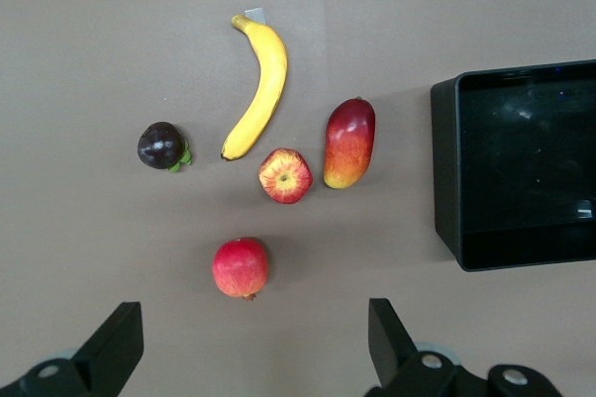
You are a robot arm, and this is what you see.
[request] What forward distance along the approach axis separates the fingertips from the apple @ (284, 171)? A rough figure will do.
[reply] 0.32 m
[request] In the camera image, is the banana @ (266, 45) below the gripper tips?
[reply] No
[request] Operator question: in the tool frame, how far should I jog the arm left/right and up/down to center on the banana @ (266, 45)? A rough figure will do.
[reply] Left 0.01 m / up 0.18 m
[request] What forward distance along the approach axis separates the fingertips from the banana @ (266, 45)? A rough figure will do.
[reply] 0.34 m
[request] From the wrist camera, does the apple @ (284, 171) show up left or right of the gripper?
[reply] Right
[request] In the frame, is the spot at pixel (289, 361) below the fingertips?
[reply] Yes
